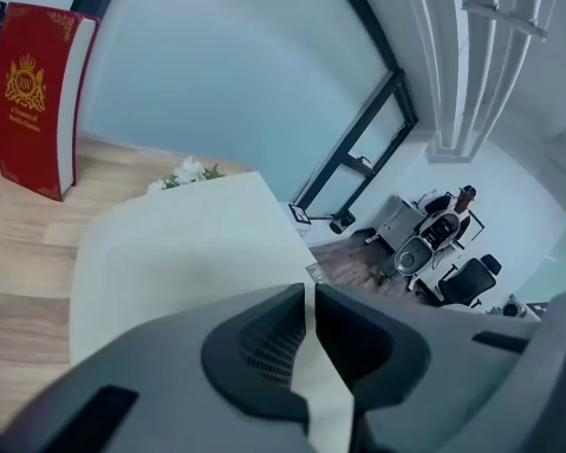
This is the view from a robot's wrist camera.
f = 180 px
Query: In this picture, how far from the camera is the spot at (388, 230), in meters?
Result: The spot at (388, 230) sits about 2.54 m away.
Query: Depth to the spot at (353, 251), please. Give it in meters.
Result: It's 2.24 m away.
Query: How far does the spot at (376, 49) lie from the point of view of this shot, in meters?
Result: Somewhere near 0.75 m.
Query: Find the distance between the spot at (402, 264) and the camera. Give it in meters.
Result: It's 1.86 m away.
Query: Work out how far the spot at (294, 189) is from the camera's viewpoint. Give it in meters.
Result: That's 1.54 m.
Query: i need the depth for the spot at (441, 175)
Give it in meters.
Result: About 2.10 m.
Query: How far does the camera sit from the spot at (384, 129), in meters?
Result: It's about 1.49 m away.
